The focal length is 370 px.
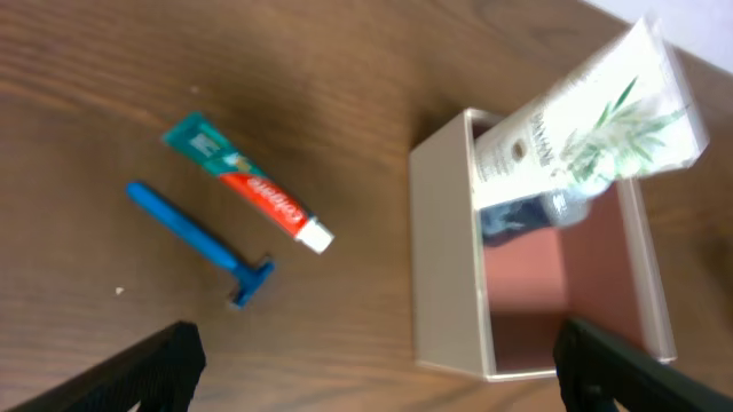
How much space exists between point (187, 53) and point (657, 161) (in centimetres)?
33.6

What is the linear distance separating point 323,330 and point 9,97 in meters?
0.270

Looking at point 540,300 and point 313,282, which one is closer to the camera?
point 313,282

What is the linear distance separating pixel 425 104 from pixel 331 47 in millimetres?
111

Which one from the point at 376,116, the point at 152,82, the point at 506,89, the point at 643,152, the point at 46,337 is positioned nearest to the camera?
the point at 643,152

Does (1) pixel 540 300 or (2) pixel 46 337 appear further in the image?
(1) pixel 540 300

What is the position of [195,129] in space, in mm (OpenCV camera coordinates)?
(-134, -59, 284)

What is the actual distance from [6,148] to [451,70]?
393 millimetres

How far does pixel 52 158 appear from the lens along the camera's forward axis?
0.815 ft

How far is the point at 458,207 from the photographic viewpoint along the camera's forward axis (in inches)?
10.98

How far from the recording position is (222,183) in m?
0.289

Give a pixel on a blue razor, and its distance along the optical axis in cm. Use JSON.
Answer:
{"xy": [196, 230], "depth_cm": 26.3}

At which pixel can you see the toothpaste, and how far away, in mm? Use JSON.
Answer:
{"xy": [247, 182], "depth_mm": 282}

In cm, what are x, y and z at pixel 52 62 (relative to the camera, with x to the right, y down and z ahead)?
(-22.7, -10.3, 26.3)

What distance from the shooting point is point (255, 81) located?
32.2 cm

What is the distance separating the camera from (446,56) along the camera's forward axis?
423 millimetres

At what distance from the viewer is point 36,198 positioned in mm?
240

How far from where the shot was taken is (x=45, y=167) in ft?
0.806

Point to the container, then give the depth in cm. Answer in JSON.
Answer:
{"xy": [446, 263], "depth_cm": 28.2}

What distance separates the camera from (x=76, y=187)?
25.0 cm
